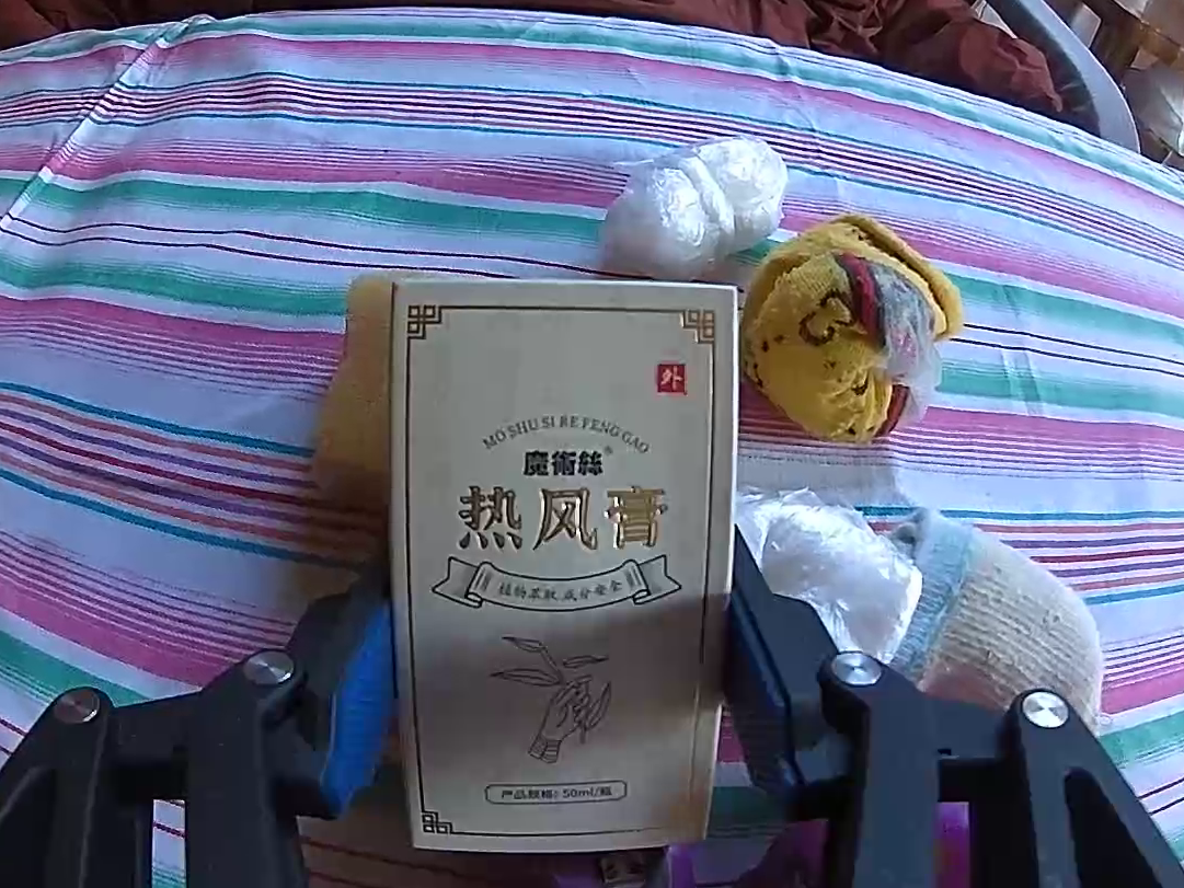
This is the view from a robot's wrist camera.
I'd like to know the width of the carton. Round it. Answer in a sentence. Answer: The real-world width of the carton is close to 5 cm.
